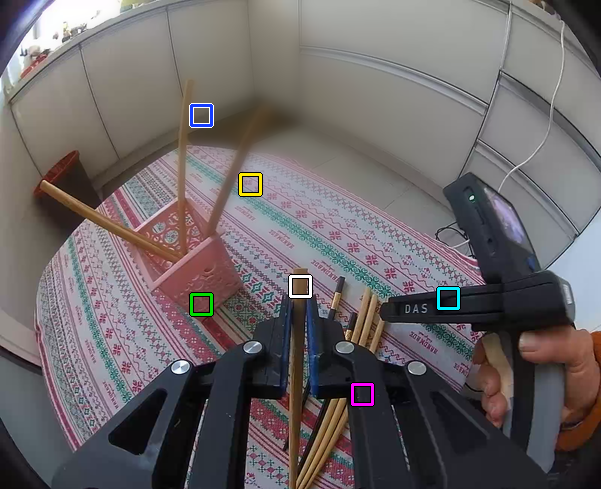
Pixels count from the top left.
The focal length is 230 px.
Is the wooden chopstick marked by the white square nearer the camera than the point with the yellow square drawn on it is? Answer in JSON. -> {"answer": true}
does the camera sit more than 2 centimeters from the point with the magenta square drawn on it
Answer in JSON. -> {"answer": true}
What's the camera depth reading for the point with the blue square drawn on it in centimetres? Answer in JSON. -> {"answer_cm": 99.1}
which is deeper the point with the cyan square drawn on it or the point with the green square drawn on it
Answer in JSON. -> {"answer": "point with the green square drawn on it"}
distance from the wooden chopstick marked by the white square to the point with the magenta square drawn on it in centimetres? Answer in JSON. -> {"answer_cm": 6.8}
